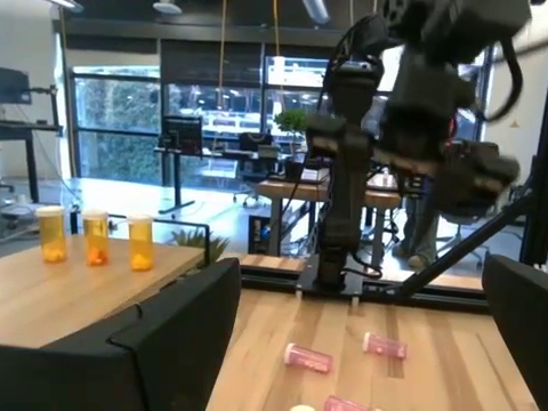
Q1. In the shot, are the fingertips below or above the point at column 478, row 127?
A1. In the shot, the fingertips are below the point at column 478, row 127.

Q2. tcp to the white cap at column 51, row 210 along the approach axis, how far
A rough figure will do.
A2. Measured along the approach axis, the fingertips are short of the white cap at column 51, row 210 by 285 mm.

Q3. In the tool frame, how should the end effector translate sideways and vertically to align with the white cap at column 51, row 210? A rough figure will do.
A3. The sideways and vertical offset from the gripper's axis to the white cap at column 51, row 210 is 319 mm to the left and 86 mm down.

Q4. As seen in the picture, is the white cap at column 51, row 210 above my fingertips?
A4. Yes.

